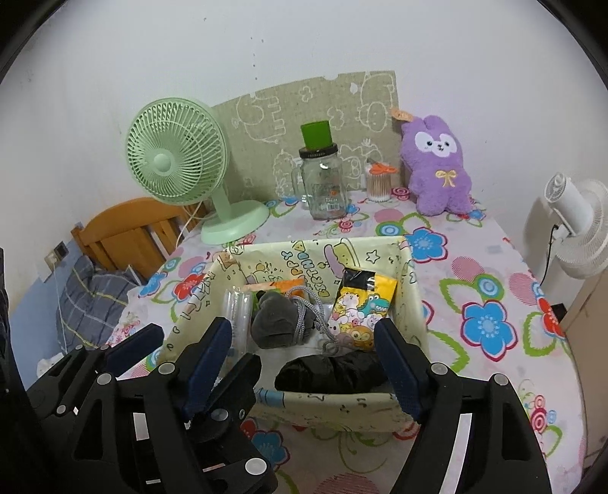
what's the real distance the surface at (145, 183) to the surface at (144, 240)
Use a full sentence.
The surface at (145, 183) and the surface at (144, 240) are 48.2 cm apart.
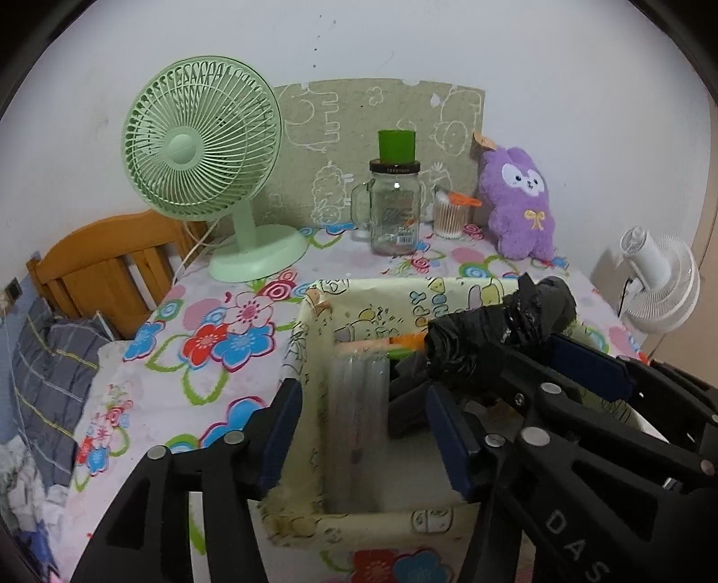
what's the real distance the surface at (340, 339) to the surface at (194, 311)
Use a full sentence.
The surface at (340, 339) and the surface at (194, 311) are 24.4 cm apart.
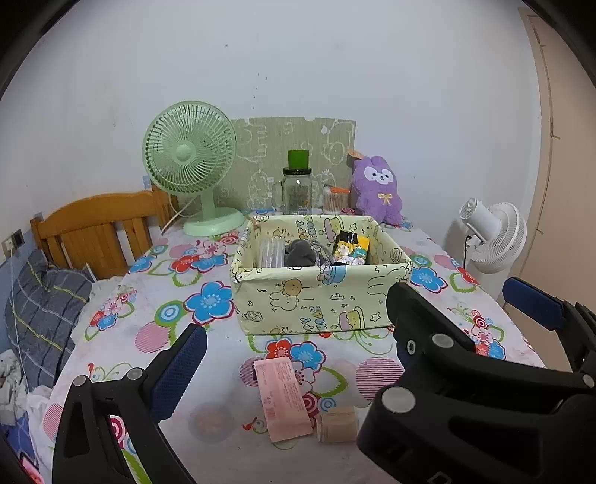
what's the real distance the surface at (271, 105) to the surface at (342, 297)
Use a full sentence.
The surface at (271, 105) and the surface at (342, 297) are 58.0 cm apart.
